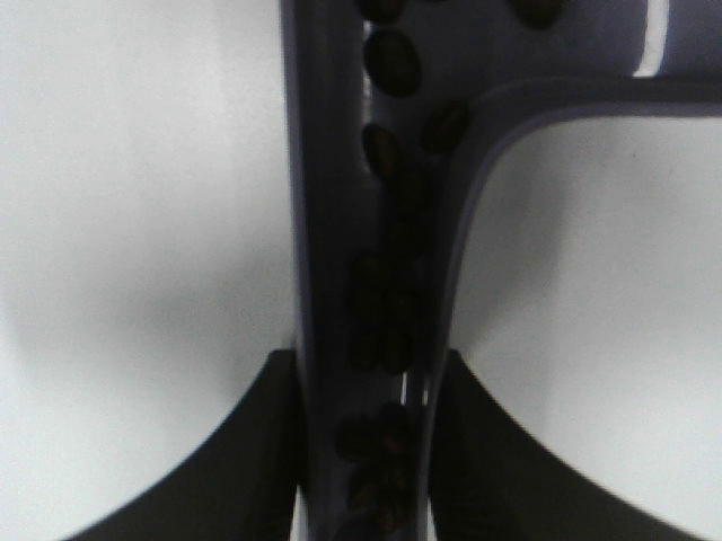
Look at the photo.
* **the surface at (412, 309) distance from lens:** 4.8 in.
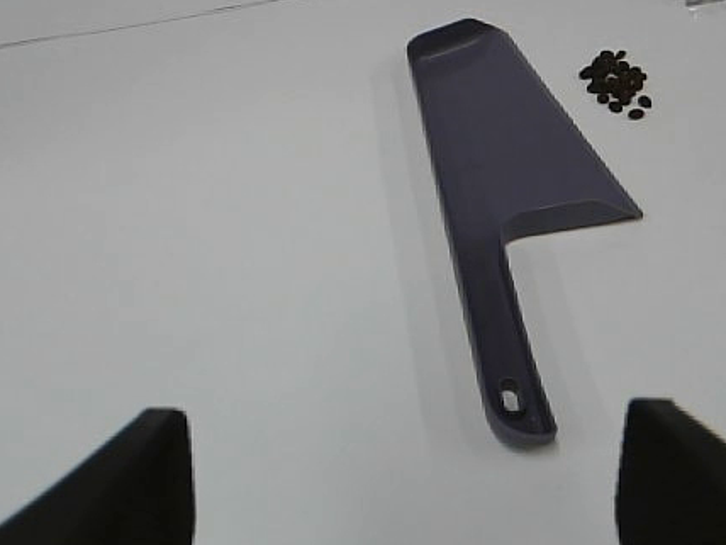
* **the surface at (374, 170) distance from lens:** 21.2 in.
